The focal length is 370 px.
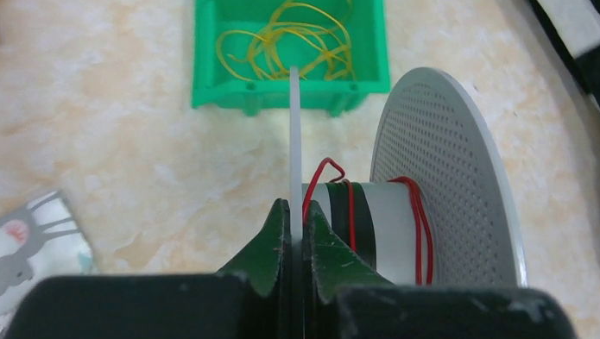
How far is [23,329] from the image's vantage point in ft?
0.10

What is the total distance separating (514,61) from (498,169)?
1.338 feet

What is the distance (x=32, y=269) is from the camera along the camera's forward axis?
324 mm

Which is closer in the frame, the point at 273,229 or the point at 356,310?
the point at 356,310

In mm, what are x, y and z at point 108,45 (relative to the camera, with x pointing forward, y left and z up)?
(380, 199, 129)

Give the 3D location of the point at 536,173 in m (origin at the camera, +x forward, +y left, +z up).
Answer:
(0.422, -0.270, -0.005)

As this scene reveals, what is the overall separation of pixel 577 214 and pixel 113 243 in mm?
494

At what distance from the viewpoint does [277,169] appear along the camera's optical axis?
1.253ft

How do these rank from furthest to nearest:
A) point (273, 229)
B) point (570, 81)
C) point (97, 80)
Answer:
point (570, 81), point (97, 80), point (273, 229)

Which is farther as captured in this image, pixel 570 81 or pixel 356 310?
pixel 570 81

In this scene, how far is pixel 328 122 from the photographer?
15.70 inches

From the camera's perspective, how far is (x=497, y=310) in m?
0.03

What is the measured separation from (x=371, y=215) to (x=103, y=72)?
333 millimetres

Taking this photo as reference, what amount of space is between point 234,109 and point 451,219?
0.936ft

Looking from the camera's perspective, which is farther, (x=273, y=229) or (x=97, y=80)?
(x=97, y=80)

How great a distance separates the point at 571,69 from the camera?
0.45 metres

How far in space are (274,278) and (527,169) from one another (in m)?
0.44

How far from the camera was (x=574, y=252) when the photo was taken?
411 mm

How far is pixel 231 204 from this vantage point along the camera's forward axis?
1.212 ft

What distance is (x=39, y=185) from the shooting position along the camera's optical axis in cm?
34.7

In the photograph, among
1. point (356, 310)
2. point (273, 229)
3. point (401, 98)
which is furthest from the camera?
point (401, 98)

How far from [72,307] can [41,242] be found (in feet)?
1.20

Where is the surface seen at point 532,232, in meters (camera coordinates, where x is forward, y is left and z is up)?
(0.408, -0.255, -0.069)
